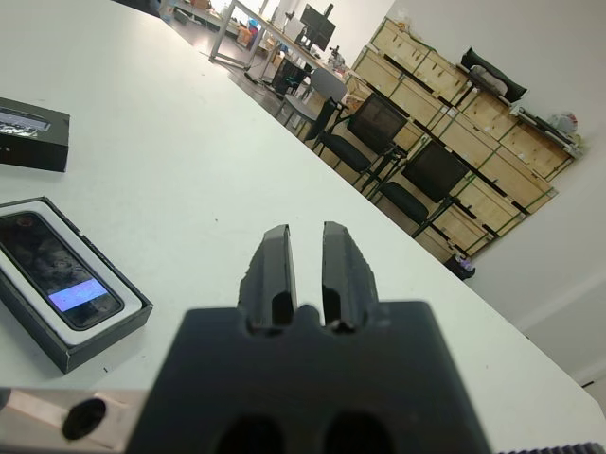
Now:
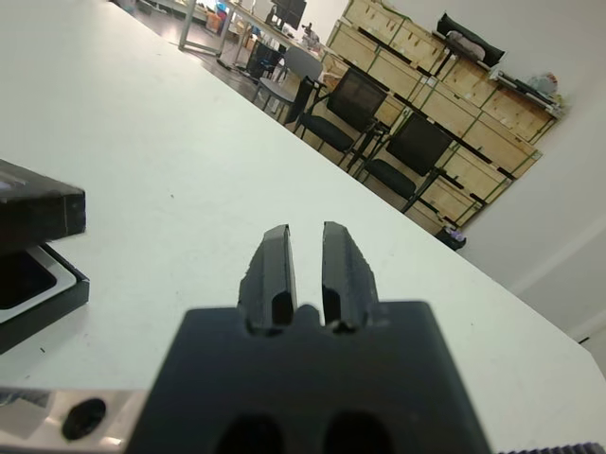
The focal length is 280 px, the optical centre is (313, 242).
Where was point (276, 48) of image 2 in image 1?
[302, 67]
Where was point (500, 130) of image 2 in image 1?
[517, 164]
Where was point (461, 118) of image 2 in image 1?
[479, 150]
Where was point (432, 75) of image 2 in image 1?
[453, 105]
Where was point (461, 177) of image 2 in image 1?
[475, 207]
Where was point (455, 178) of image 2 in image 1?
[469, 207]
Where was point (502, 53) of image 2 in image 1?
[524, 90]
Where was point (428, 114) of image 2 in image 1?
[446, 143]
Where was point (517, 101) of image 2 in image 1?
[536, 138]
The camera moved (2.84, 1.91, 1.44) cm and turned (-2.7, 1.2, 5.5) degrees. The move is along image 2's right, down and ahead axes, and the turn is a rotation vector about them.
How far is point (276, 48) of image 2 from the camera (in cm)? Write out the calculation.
In image 1: (302, 67)
Lens distortion: small
Corrected for the turn = (302, 67) rotated by (2.7, -1.2, -5.5) degrees = (278, 50)
Parallax in x = 278 - 276 = 2 px, too small to triangulate
Depth by eye ≈ 360.7 cm
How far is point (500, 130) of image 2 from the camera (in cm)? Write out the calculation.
In image 1: (517, 164)
Lens distortion: small
Corrected for the turn = (517, 164) rotated by (2.7, -1.2, -5.5) degrees = (502, 132)
Parallax in x = 502 - 500 = 2 px, too small to triangulate
Depth by eye ≈ 257.6 cm
